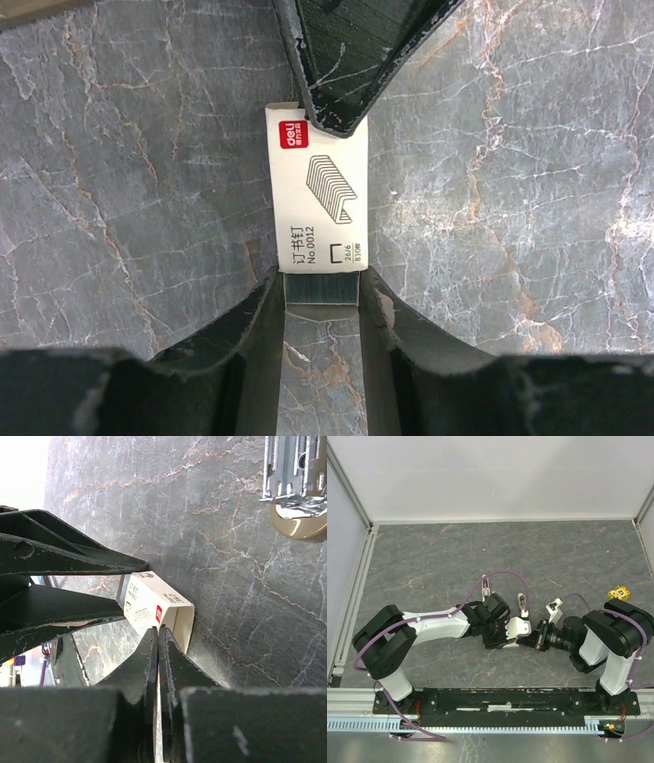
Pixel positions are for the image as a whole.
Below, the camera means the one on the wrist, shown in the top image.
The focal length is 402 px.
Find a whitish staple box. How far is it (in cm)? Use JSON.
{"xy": [320, 190], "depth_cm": 12.3}
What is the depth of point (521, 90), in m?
0.131
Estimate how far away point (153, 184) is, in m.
0.141
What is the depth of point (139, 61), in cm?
12.8
